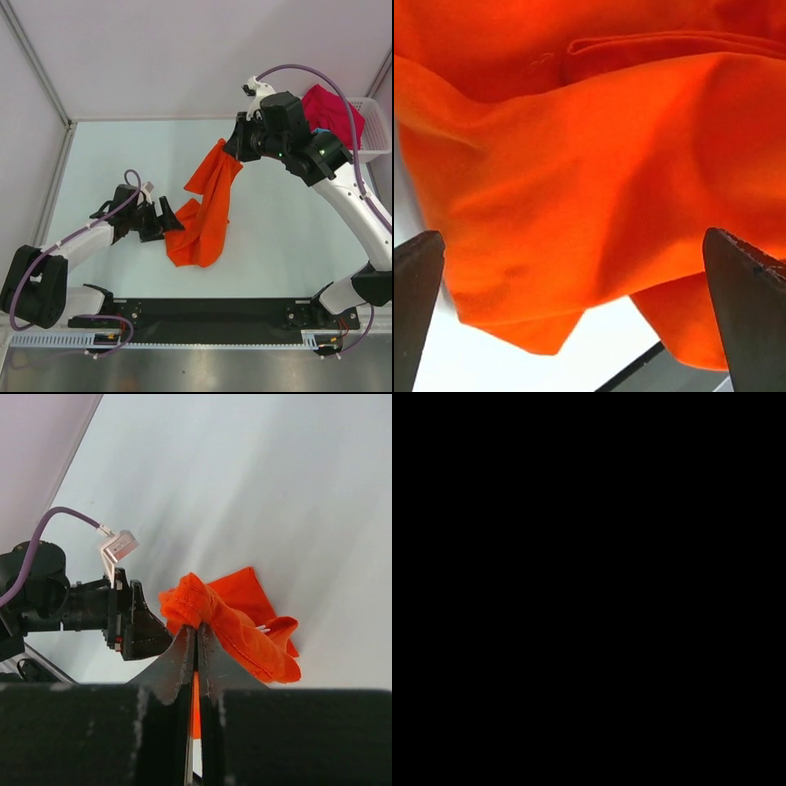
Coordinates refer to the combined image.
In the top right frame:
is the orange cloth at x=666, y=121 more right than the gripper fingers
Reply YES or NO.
YES.
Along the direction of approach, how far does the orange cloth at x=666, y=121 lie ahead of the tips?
42 mm.
